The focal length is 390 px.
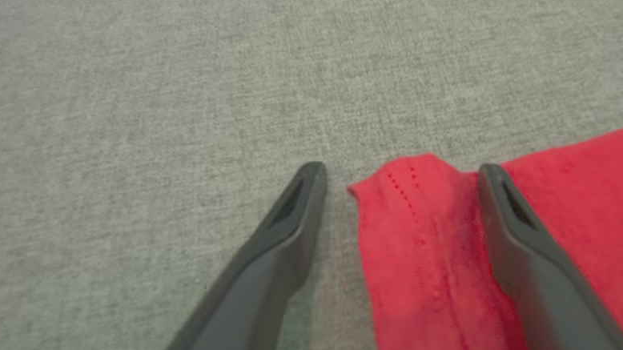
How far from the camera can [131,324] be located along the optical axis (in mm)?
98

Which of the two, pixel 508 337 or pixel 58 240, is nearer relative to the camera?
pixel 508 337

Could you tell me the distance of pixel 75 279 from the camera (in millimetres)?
106

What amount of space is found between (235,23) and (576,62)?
114mm

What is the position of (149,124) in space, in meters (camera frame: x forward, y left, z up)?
(0.125, 0.047, 0.015)

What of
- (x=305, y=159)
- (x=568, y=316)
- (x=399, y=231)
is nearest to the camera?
(x=568, y=316)

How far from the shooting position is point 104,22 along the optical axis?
0.511ft

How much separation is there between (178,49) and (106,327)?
0.09m

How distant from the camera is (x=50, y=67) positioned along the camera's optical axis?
0.15m

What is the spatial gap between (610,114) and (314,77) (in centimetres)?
8.7

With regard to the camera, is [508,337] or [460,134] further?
[460,134]

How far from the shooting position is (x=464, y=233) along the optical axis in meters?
0.09

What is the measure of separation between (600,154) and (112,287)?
4.97 inches

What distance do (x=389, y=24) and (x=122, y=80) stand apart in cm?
8.9

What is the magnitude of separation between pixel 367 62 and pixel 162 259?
7.9 centimetres

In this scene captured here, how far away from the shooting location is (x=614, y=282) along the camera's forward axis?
7.5cm

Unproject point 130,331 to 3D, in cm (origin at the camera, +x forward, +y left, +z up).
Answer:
(9.7, 4.0, -3.5)

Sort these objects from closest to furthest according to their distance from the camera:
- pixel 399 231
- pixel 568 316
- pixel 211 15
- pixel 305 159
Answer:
pixel 568 316
pixel 399 231
pixel 305 159
pixel 211 15

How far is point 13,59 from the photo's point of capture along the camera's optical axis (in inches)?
6.11

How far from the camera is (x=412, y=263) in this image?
8.4 cm

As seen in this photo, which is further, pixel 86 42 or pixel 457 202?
pixel 86 42

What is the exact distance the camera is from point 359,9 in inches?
5.25

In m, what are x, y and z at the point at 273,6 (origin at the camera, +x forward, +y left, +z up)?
(0.142, 0.013, 0.061)
